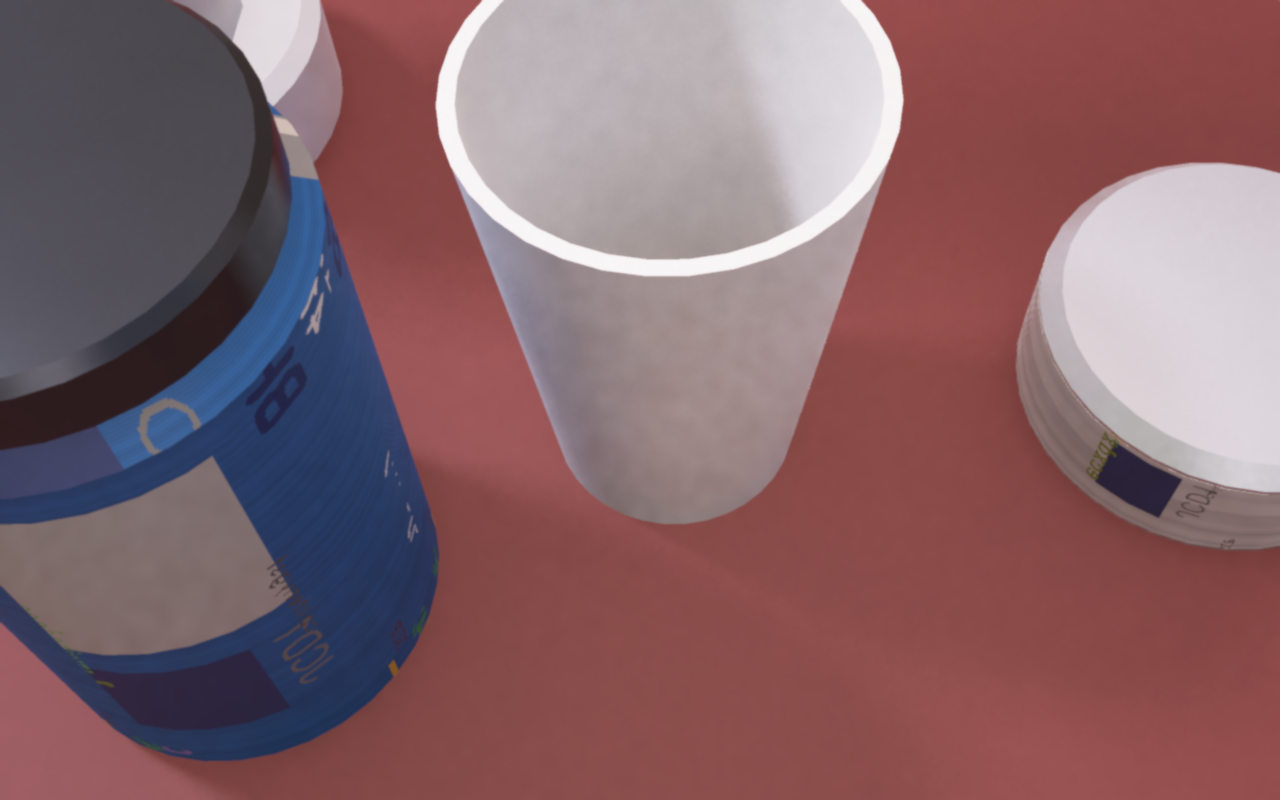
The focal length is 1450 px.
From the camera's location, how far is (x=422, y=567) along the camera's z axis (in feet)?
0.970

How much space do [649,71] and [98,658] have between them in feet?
0.487

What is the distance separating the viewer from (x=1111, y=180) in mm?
369

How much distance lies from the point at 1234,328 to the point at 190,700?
221 millimetres

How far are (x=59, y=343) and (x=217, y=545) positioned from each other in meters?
0.050

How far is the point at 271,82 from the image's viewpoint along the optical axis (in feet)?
1.147

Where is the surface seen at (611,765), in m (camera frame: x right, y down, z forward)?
(-0.006, 0.074, 0.295)

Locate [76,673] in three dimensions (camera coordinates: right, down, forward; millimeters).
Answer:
(-99, 48, 256)

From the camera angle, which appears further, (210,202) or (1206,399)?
(1206,399)

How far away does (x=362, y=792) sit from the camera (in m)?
0.294

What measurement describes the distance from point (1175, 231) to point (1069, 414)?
0.049m

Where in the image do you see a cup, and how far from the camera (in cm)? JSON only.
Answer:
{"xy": [671, 179], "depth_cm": 30.9}

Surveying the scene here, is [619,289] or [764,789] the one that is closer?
[619,289]

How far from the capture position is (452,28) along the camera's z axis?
1.327 feet

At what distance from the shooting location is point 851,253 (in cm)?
25.1

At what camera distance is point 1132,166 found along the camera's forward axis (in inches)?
14.63

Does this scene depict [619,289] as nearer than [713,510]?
Yes

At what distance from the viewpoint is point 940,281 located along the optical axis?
0.355m
